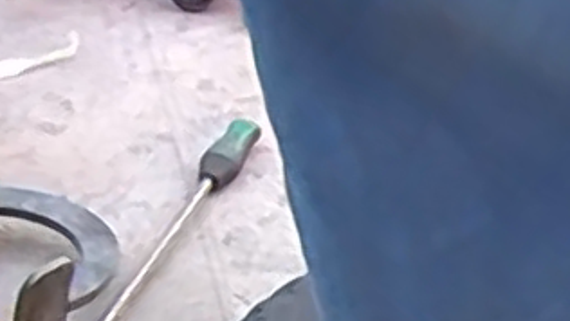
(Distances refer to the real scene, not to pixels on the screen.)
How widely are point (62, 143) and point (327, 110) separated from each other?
1.902ft

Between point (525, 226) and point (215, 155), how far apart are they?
483 millimetres

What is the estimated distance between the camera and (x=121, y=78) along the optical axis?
1.005 m

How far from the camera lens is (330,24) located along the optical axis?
315mm

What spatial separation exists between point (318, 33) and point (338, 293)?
0.301 ft

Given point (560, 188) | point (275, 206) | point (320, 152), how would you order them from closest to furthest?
point (320, 152) < point (560, 188) < point (275, 206)

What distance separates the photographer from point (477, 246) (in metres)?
0.364

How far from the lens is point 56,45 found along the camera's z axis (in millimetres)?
1043

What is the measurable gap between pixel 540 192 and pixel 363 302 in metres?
0.070

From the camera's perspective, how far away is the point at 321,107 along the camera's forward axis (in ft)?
1.062

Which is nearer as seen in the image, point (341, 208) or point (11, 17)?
point (341, 208)

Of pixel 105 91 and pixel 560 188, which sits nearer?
pixel 560 188

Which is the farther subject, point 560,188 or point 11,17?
point 11,17

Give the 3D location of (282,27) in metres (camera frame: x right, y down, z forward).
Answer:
(-0.001, -0.039, 0.310)

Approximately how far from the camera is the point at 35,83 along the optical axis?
97.6 centimetres

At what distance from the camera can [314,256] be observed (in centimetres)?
34.9

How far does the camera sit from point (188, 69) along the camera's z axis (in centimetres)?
101.0

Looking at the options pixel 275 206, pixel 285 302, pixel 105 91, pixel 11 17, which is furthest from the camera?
pixel 11 17

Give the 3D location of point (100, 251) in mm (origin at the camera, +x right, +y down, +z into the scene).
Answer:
(-119, 59, 674)

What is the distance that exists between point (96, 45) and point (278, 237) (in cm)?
38.2

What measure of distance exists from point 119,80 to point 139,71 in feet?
0.083

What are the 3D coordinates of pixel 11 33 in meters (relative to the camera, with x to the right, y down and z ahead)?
(-0.282, -0.132, 1.072)

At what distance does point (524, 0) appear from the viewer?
281mm
